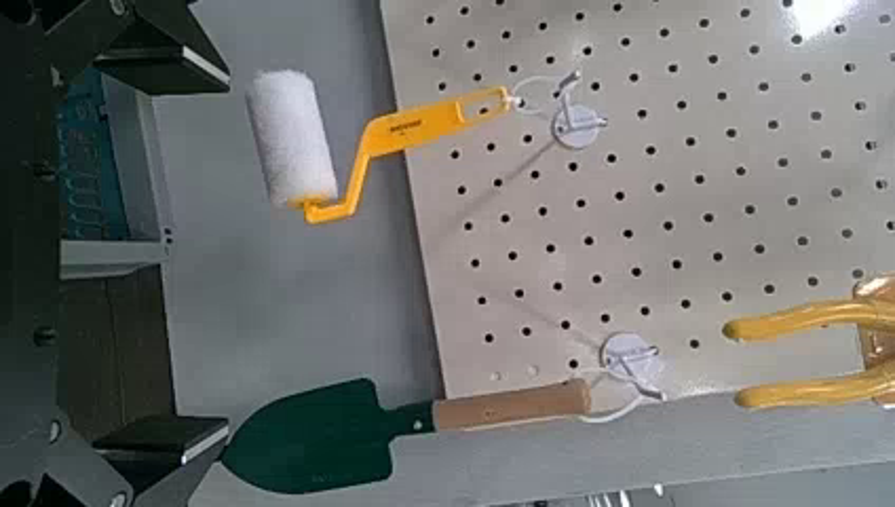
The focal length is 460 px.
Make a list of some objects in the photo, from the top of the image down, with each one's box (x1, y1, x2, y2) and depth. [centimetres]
beige pegboard: [382, 0, 895, 397]; 32.7 cm
yellow paint roller: [247, 70, 511, 224]; 26.9 cm
white hook: [509, 70, 608, 150]; 34.5 cm
yellow handled tool: [289, 87, 511, 224]; 28.2 cm
yellow handled tool: [724, 292, 895, 408]; 23.0 cm
white hook: [578, 334, 667, 422]; 32.9 cm

